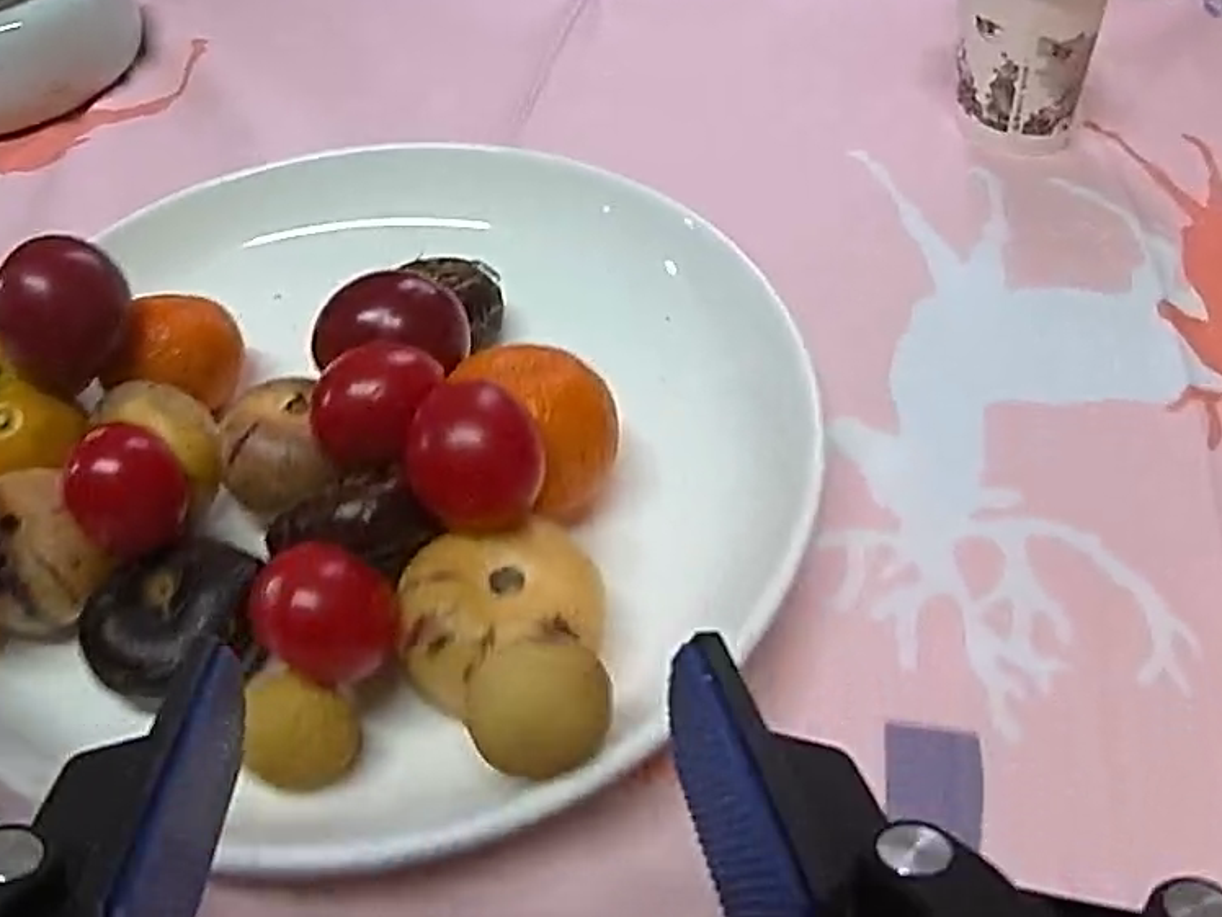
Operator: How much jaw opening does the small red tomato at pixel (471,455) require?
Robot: Approx. 1.2 inches.
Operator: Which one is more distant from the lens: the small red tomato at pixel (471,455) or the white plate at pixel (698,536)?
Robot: The white plate.
